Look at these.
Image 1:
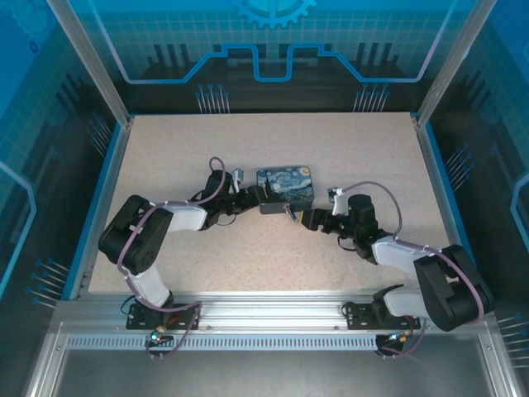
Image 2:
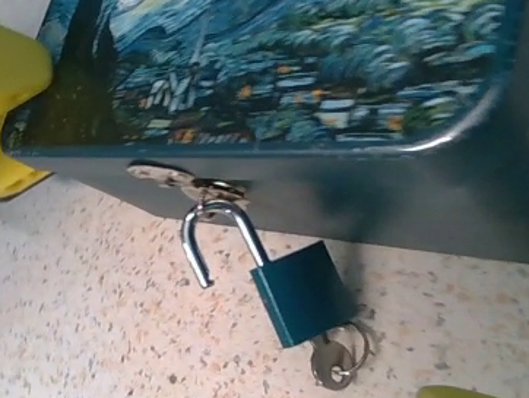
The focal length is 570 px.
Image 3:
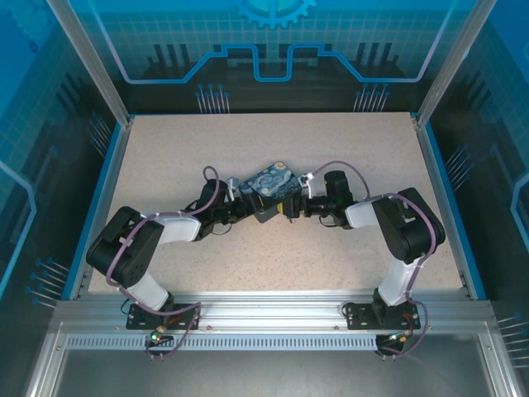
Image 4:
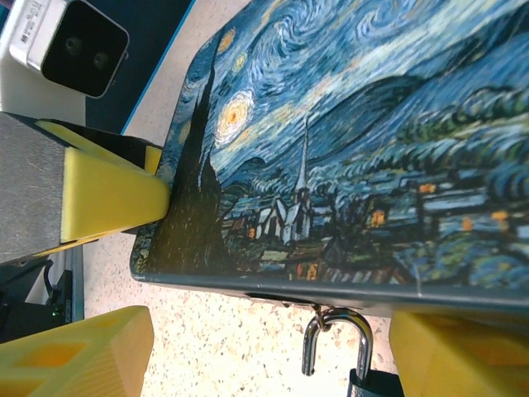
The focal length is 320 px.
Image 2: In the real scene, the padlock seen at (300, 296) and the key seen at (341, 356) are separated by 2.6 centimetres, point to point.
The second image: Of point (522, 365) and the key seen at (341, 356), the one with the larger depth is the key seen at (341, 356).
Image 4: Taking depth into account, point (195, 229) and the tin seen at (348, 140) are 5.9 centimetres apart.
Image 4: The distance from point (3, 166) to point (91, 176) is 3.4 centimetres.
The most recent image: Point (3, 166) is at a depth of 11.8 centimetres.
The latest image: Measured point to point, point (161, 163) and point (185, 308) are 12.4 centimetres apart.
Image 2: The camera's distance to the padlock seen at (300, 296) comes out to 16.1 centimetres.
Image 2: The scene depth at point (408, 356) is 16.2 centimetres.
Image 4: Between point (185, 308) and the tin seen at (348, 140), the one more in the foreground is the tin seen at (348, 140).
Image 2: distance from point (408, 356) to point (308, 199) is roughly 5.4 centimetres
